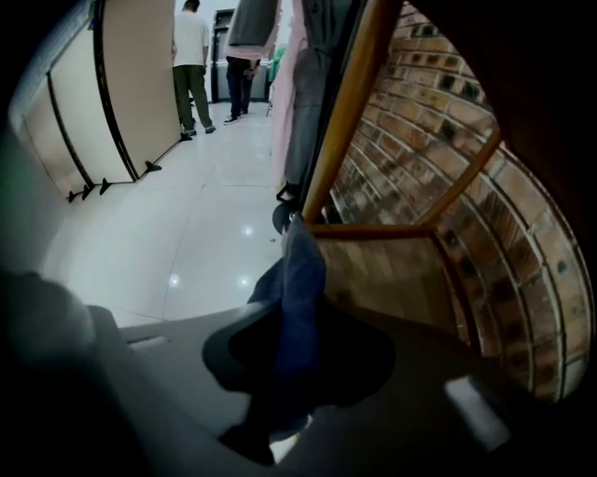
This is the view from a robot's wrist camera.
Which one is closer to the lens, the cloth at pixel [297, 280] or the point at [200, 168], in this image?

the cloth at pixel [297, 280]

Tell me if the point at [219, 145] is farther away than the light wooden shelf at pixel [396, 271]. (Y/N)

Y

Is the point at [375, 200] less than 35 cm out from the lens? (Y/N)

N

